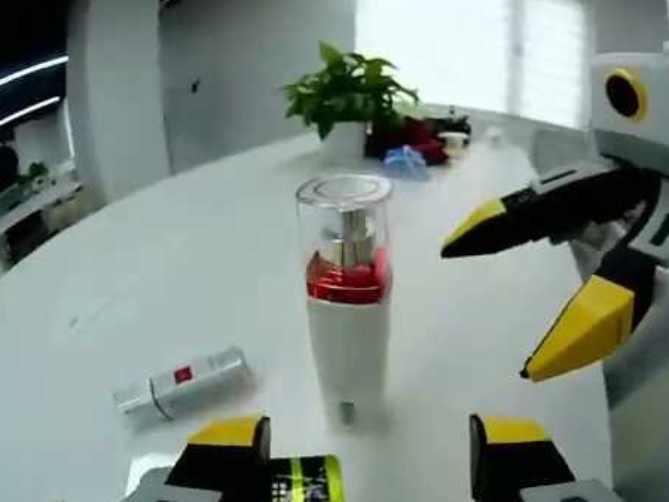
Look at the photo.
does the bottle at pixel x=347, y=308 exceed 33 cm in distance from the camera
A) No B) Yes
A

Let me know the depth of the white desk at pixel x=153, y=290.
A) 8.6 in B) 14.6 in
B

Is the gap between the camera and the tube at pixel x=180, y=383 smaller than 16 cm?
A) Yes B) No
B

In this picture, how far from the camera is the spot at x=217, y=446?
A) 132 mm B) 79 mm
B

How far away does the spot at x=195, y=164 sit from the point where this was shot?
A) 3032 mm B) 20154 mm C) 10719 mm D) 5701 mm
A

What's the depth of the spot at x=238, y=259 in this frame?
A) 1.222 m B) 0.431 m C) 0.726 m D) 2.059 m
B

